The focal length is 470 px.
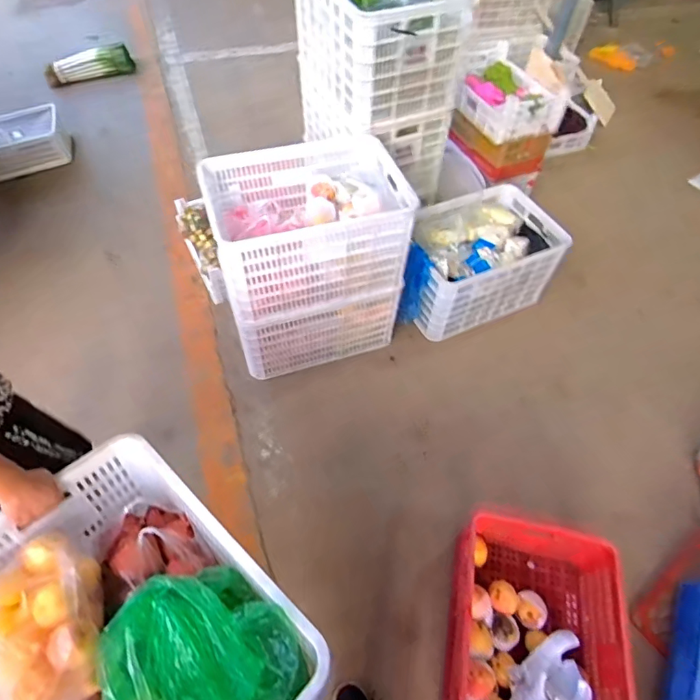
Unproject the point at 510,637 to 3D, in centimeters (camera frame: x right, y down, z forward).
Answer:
(42.5, 75.9, 124.9)

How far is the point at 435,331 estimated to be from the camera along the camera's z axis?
1828 mm

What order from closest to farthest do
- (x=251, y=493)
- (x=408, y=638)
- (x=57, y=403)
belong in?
1. (x=408, y=638)
2. (x=251, y=493)
3. (x=57, y=403)

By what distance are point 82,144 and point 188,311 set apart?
1.23 meters

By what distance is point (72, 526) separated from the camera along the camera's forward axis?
92.7cm

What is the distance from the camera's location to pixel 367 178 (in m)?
1.56

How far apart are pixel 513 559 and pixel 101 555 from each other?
1.12 m

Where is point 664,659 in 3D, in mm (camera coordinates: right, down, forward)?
(853, 838, 1280)

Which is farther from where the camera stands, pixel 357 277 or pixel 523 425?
pixel 523 425

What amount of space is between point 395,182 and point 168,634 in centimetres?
124.5

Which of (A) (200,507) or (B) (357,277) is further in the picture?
(B) (357,277)

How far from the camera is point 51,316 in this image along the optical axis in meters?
1.98

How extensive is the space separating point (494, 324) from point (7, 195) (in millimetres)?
2287

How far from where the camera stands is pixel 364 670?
1.27 m

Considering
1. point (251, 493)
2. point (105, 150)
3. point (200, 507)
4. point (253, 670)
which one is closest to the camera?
point (253, 670)

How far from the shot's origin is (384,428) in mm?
1727

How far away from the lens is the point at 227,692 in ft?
2.35

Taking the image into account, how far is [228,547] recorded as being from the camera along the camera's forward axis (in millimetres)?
818

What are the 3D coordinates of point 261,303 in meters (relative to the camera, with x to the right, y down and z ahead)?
(-0.265, -0.141, 1.424)

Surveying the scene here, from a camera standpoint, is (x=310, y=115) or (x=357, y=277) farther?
(x=310, y=115)

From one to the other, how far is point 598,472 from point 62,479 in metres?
1.50

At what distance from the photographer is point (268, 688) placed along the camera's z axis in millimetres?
745

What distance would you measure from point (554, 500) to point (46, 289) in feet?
7.21
